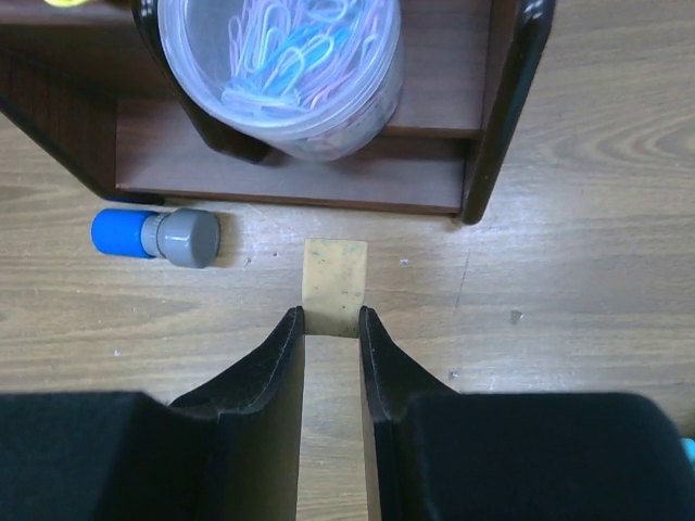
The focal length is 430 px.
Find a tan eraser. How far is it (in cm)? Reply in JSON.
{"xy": [335, 284], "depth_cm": 14.8}
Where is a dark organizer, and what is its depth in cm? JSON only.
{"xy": [478, 130], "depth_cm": 14.8}
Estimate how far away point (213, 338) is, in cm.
25.5
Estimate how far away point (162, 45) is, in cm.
11.9
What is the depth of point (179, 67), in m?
0.110
